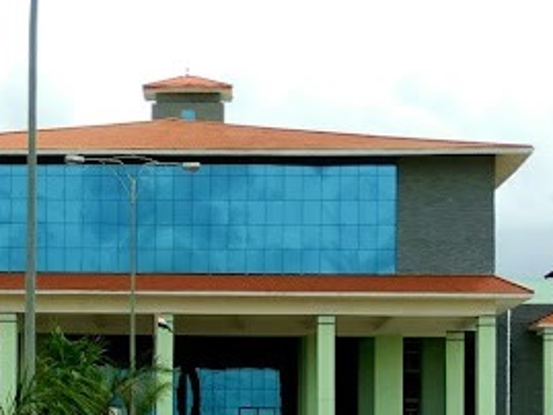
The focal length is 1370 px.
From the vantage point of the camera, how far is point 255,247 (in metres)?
56.1

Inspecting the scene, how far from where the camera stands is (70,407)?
55.0 feet

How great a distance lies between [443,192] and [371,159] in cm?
319

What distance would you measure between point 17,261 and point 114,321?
189 inches

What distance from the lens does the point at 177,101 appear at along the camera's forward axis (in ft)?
213

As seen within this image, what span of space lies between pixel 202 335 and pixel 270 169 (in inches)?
400

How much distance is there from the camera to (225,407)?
62.7 meters

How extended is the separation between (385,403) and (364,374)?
3.58 meters

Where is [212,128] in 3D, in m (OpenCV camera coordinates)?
(-2.81, -3.46, 60.52)

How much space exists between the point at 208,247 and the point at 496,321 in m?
12.1

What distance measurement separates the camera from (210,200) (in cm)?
5630

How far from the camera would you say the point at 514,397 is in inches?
2403

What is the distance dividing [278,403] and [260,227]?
35.9 feet

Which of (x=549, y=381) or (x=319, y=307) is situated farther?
(x=549, y=381)

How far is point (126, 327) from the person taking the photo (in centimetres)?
5708

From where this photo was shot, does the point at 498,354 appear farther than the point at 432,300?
Yes

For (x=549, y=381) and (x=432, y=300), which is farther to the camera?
(x=549, y=381)

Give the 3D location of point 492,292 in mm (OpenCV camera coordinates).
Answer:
(7856, 3160, 51427)

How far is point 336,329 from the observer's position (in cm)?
5653

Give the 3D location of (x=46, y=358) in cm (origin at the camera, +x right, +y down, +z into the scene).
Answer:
(-317, 208, 1870)

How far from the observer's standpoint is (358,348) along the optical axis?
201 feet
